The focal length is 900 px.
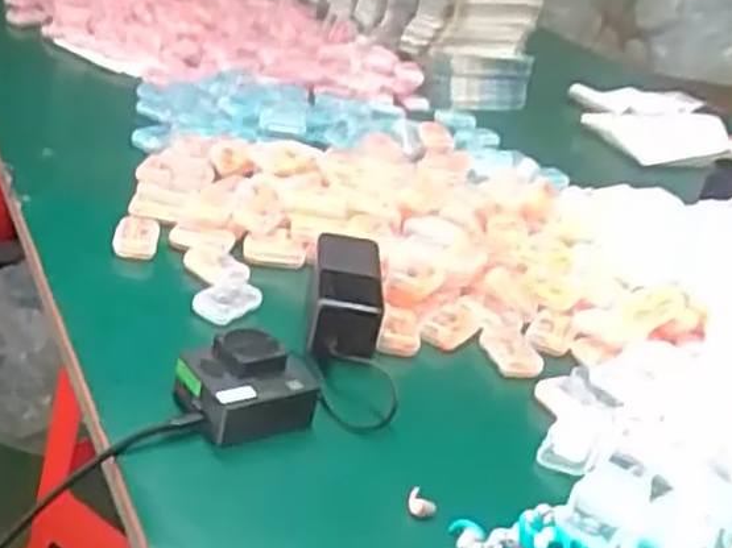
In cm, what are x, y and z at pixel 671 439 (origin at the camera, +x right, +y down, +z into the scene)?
(21.0, 11.7, 65.1)

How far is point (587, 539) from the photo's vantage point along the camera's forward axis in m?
0.53

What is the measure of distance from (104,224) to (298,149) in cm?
23.7

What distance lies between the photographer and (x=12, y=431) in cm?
159.5

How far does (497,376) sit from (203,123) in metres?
0.56

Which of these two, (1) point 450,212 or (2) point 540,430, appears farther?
(1) point 450,212

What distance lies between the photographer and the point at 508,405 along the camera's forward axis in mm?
703

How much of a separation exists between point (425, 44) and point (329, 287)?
64.6 cm

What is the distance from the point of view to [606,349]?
0.76m

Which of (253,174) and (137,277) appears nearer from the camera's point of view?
(137,277)

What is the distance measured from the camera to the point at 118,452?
545 mm

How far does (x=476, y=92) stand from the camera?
4.276 feet

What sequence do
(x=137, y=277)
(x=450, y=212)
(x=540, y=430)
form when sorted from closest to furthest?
(x=540, y=430) < (x=137, y=277) < (x=450, y=212)

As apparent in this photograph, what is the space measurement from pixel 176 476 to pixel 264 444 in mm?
66

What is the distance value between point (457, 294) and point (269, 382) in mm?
249

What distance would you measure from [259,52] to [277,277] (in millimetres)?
568

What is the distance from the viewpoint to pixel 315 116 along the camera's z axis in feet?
3.57

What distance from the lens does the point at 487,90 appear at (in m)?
1.31

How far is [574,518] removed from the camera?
54.4cm

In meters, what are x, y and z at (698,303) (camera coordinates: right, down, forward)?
(0.282, 0.029, 0.826)

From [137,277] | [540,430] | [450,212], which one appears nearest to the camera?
[540,430]

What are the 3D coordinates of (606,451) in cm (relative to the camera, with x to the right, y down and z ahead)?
(16.1, 12.3, 63.2)

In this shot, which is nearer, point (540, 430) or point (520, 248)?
point (540, 430)
